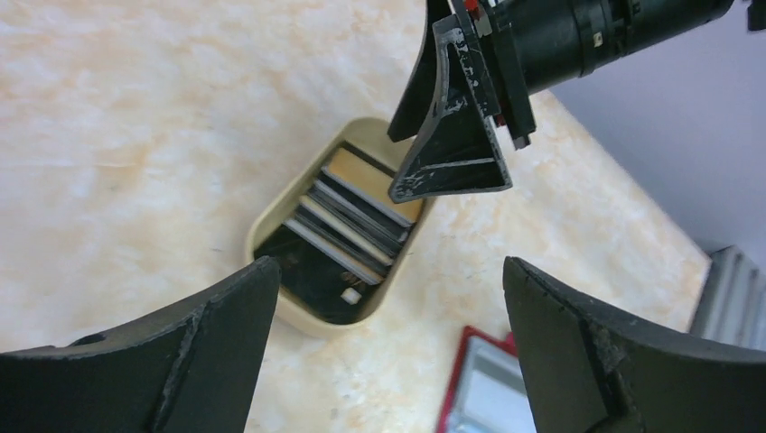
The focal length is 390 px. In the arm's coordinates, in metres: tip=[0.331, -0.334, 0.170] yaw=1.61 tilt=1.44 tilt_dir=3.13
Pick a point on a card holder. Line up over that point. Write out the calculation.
Card holder: pixel (352, 230)
Where the gripper would land: (305, 355)
Gap right in the image ≈ 0.021 m
Gap up in the image ≈ 0.092 m
Image right, in the arm's axes = (cos(yaw), sin(yaw)) = (cos(1.61), sin(1.61)) = (-0.039, 0.999)
Image up, in the arm's axes = (-sin(yaw), cos(yaw)) = (-0.999, -0.039)
Move = gap right * image right + gap up * image up = 0.021 * (-0.039, 0.999) + 0.092 * (-0.999, -0.039) = (-0.093, 0.017) m
Target = tip + move = (0.331, -0.334) + (-0.093, 0.017) = (0.238, -0.317) m
Distance to move = sqrt((-0.093)^2 + 0.017^2) = 0.095 m
Lined up before the move (within 0.02 m)? 0.095 >= 0.02, so no
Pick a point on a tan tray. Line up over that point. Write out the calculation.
Tan tray: pixel (362, 133)
Where the gripper would land: (305, 355)
Gap right in the image ≈ 0.021 m
Gap up in the image ≈ 0.186 m
Image right, in the arm's axes = (cos(yaw), sin(yaw)) = (cos(1.61), sin(1.61)) = (-0.039, 0.999)
Image up, in the arm's axes = (-sin(yaw), cos(yaw)) = (-0.999, -0.039)
Move = gap right * image right + gap up * image up = 0.021 * (-0.039, 0.999) + 0.186 * (-0.999, -0.039) = (-0.187, 0.014) m
Target = tip + move = (0.331, -0.334) + (-0.187, 0.014) = (0.144, -0.320) m
Distance to move = sqrt((-0.187)^2 + 0.014^2) = 0.188 m
Lined up before the move (within 0.02 m)? 0.188 >= 0.02, so no
